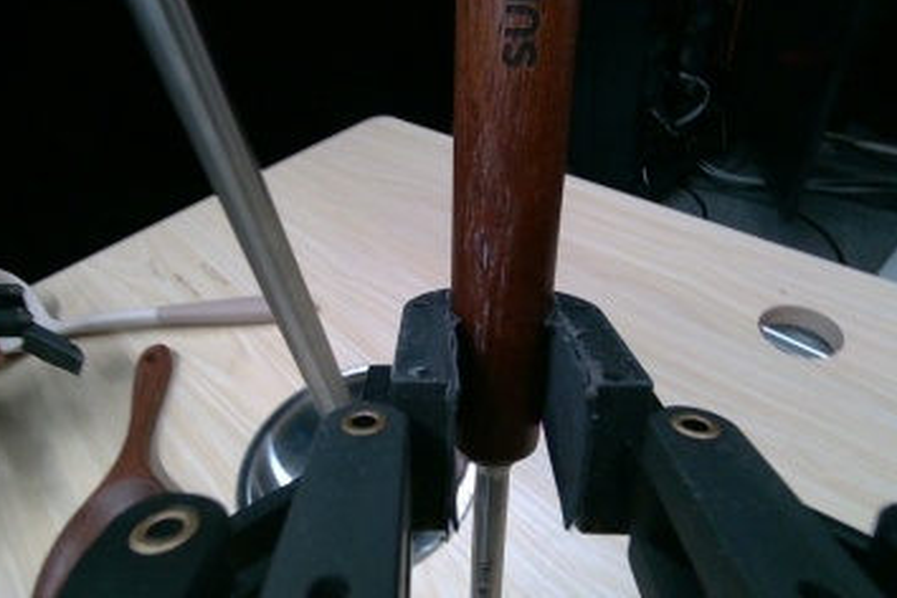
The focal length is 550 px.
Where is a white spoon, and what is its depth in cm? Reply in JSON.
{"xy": [224, 312], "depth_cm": 43.8}
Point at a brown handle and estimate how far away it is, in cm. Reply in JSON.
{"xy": [515, 29], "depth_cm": 7.4}
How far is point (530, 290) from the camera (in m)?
0.087
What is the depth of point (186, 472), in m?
0.343
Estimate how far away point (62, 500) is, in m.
0.340
